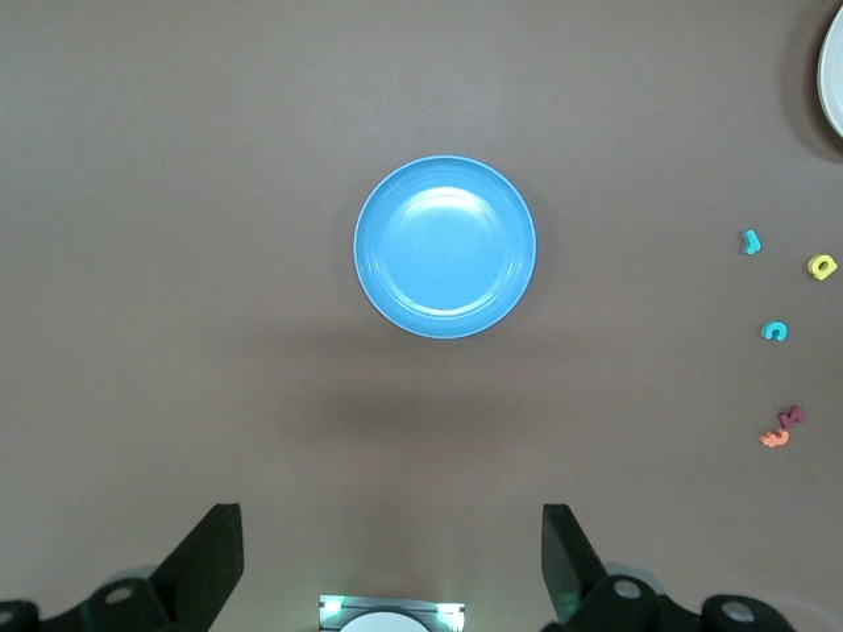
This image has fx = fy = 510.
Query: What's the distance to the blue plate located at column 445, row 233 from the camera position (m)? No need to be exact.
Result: about 0.57 meters
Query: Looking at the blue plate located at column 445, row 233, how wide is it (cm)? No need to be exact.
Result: about 20 centimeters
